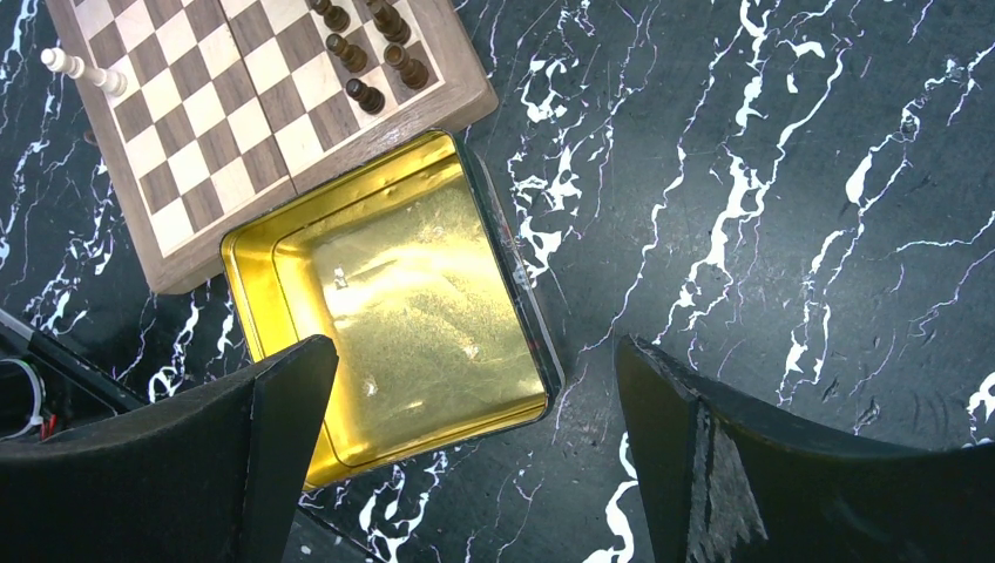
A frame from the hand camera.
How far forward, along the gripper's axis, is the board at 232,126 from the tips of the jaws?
0.231 m
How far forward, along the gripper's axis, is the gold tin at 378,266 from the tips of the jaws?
0.151 m
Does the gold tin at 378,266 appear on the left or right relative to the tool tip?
left
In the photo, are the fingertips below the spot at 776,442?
no
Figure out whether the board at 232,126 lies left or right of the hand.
left
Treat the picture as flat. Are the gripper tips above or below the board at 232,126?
below
